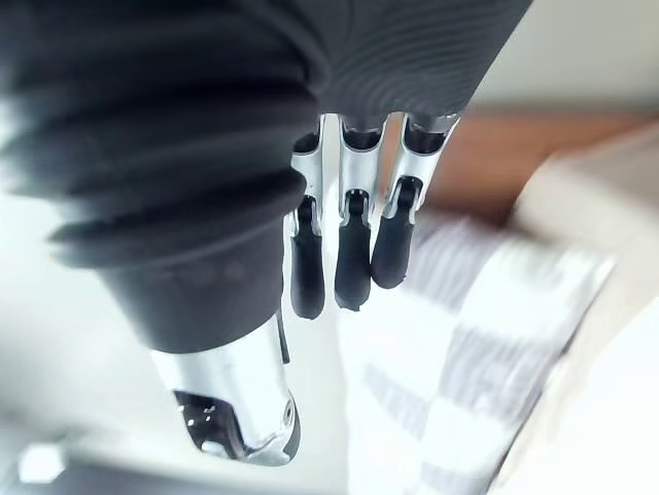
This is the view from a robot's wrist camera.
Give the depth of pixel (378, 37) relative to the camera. 5.5 cm
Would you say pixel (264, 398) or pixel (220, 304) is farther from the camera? pixel (264, 398)
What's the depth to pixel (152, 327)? 6.3 cm
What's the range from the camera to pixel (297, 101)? 5.8 cm
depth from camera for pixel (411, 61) 6.2 cm
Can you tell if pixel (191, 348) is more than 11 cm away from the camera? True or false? false
